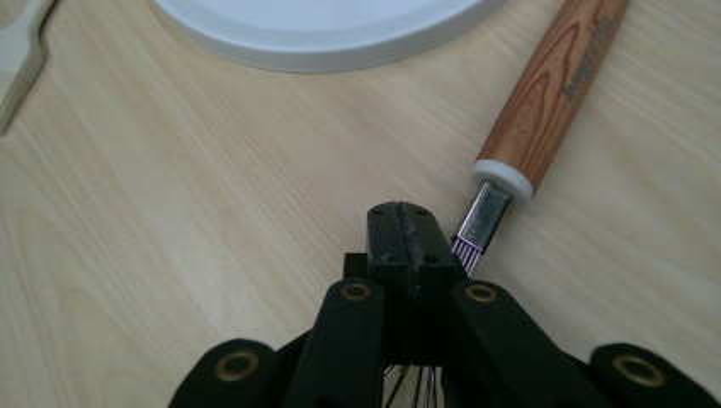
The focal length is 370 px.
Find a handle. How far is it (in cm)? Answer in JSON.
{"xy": [539, 111], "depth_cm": 12.0}
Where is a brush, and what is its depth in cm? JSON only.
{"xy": [21, 50], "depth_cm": 16.9}
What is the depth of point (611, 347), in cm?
5.7
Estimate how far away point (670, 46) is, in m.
0.14
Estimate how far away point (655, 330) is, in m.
0.11
